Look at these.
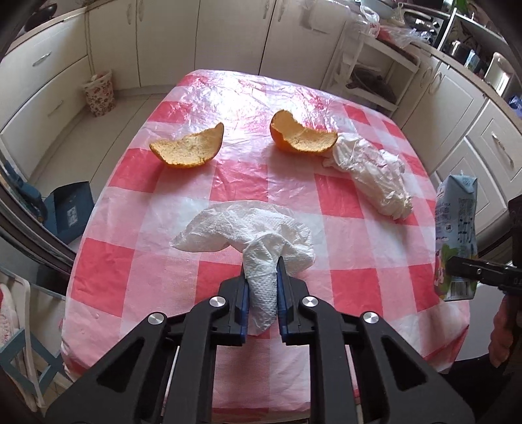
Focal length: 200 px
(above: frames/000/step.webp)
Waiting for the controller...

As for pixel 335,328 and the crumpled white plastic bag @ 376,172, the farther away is the crumpled white plastic bag @ 376,172.
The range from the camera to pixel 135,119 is 0.848 meters.
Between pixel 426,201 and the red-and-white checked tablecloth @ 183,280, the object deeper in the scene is pixel 426,201.
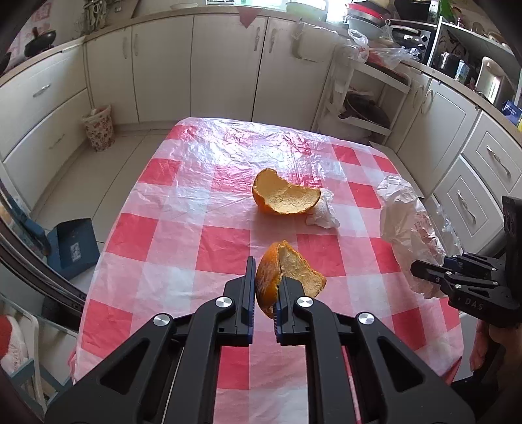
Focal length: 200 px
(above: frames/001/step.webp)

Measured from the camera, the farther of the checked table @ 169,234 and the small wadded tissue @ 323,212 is the small wadded tissue.
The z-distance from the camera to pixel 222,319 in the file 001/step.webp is 0.071 meters.
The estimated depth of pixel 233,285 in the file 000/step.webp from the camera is 0.092 meters.
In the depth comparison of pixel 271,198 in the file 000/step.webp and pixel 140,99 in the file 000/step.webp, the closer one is pixel 271,198 in the file 000/step.webp.
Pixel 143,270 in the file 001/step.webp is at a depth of 0.170 meters.
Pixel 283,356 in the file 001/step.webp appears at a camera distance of 0.141 meters.
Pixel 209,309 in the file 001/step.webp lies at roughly 0.072 meters from the camera.
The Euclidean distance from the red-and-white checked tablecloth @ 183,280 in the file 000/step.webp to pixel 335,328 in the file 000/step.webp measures 0.110 meters.
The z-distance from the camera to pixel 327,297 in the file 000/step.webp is 0.146 meters.
